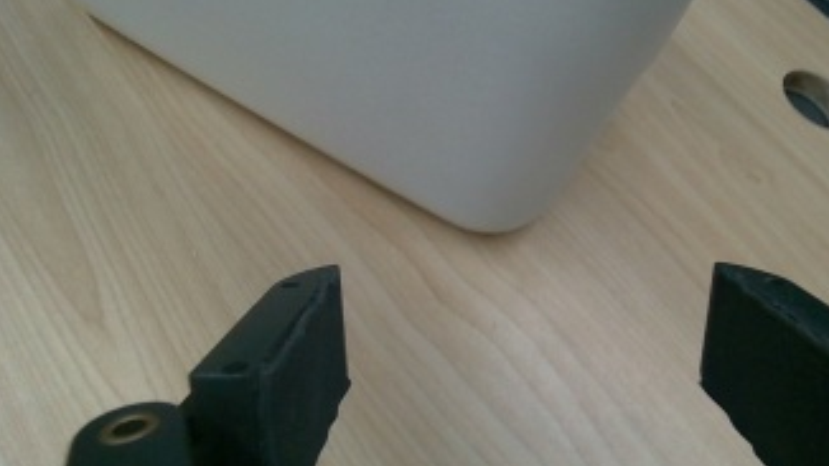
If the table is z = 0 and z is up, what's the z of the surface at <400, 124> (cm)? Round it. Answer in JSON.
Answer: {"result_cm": 5}
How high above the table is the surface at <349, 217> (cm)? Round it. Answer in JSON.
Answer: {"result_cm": 0}
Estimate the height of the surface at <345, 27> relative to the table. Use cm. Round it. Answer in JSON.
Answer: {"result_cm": 8}
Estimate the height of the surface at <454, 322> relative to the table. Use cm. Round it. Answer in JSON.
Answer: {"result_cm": 0}
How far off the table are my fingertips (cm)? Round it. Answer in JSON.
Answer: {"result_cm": 11}
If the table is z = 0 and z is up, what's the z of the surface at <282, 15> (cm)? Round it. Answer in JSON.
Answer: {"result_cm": 7}
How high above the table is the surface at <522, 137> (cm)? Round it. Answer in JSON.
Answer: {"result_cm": 7}
